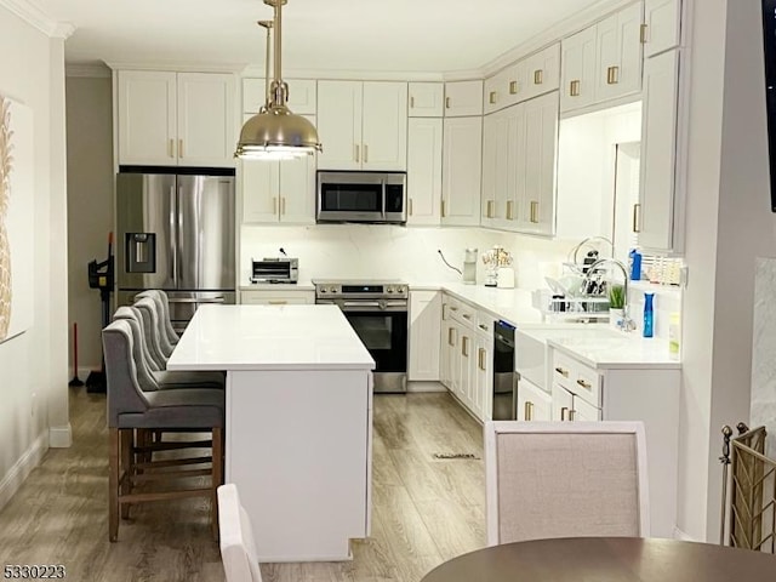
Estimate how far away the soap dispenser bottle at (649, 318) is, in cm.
503.5
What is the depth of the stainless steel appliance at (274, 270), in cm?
817.2
